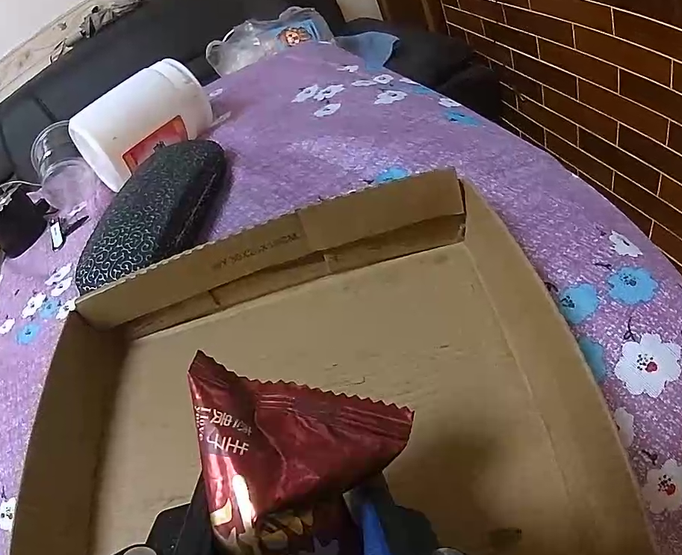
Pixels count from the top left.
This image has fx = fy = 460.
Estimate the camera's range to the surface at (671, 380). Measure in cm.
13.0 cm
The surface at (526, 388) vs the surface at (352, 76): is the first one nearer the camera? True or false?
true
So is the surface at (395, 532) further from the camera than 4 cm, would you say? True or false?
true
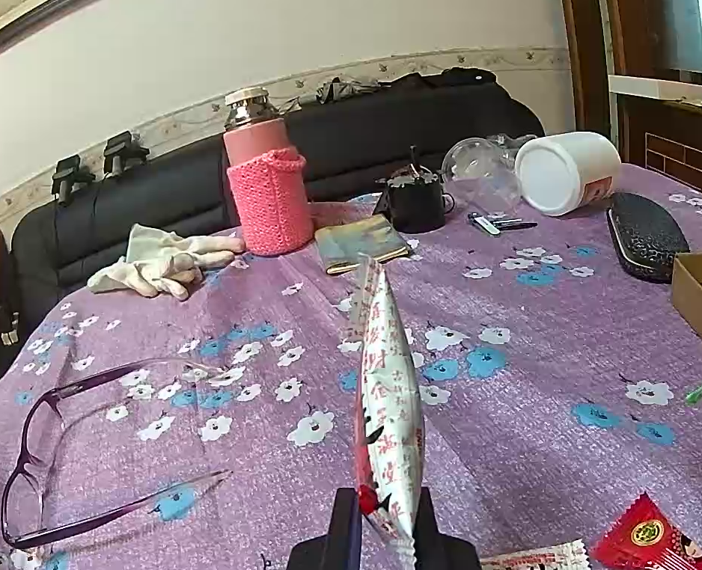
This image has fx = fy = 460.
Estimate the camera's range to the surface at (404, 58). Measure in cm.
153.7 cm
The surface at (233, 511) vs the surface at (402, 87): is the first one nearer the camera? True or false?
true
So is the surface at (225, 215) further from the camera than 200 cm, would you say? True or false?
false
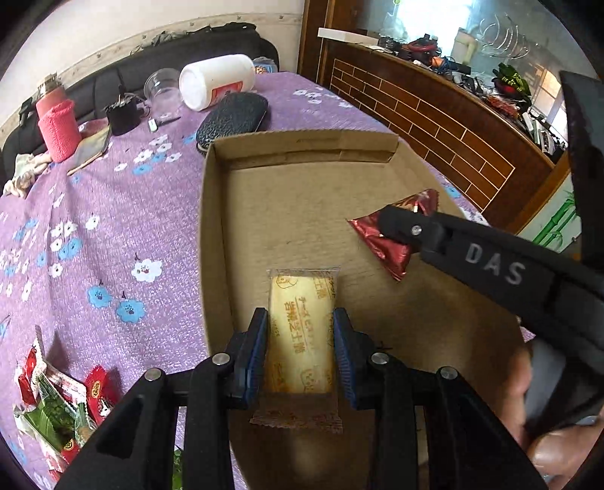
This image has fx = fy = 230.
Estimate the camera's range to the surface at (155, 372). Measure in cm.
6.5 cm
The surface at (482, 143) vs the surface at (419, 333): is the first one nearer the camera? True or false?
false
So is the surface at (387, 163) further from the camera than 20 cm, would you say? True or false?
true
